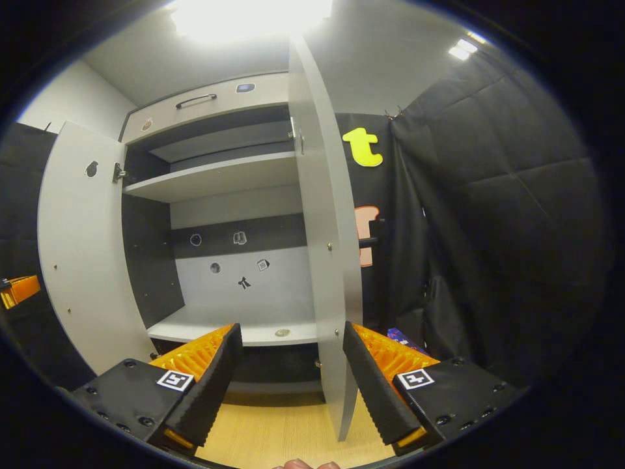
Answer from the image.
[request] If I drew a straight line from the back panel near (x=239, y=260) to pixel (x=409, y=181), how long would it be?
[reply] Looks like 0.94 m.
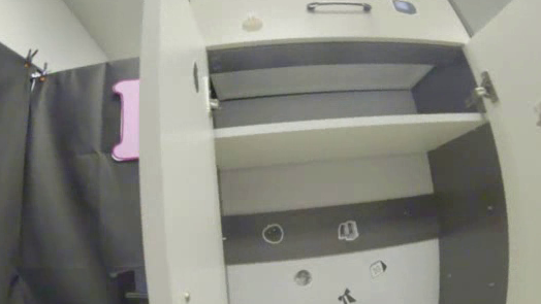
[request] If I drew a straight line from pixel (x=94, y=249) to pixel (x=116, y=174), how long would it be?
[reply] Looks like 0.25 m.
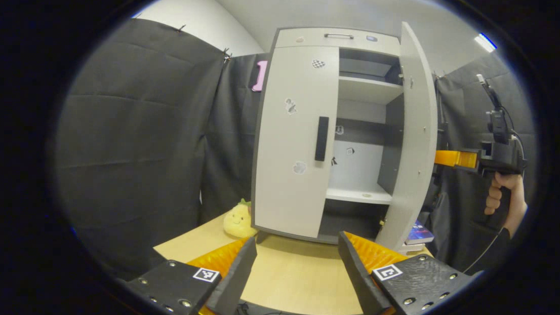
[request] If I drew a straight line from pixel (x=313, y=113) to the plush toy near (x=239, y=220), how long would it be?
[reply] Looks like 0.62 m.
